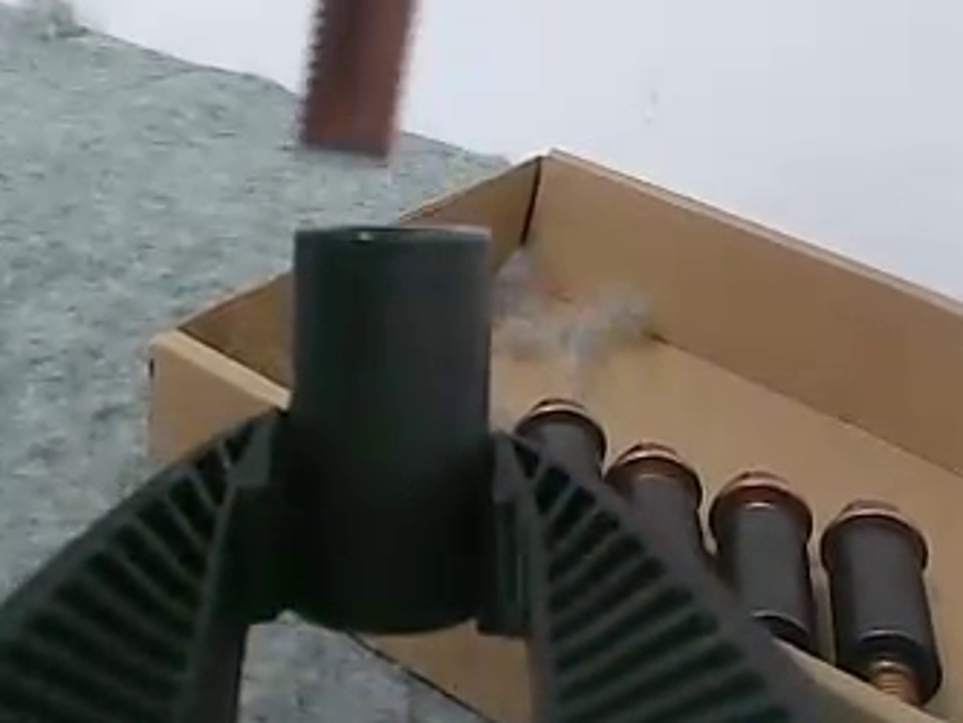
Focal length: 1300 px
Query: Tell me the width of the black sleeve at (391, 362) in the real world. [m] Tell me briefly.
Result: The width of the black sleeve at (391, 362) is 0.020 m.
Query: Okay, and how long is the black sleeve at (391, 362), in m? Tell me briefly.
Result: The real-world length of the black sleeve at (391, 362) comes to approximately 0.038 m.
